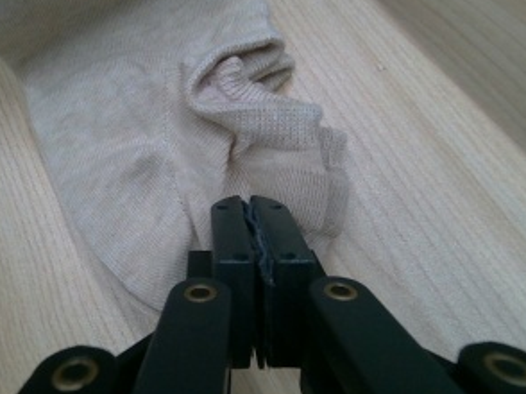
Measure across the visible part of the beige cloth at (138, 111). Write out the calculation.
Actual size ≈ 8.5 cm
Edge pixels: (46, 164), (277, 34)
Apparent size = sqrt((277 - 46)^2 + (164 - 34)^2) = 265 px
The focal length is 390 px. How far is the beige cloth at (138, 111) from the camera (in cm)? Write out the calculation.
Distance = focal length * actual size / apparent size = 390 * 8.5 / 265 = 12.5 cm
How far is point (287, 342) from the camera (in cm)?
6.8
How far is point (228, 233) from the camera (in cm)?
7.6
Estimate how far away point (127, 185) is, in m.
0.107
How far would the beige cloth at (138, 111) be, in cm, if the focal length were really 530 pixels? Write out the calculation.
Distance = focal length * actual size / apparent size = 530 * 8.5 / 265 = 17.0 cm
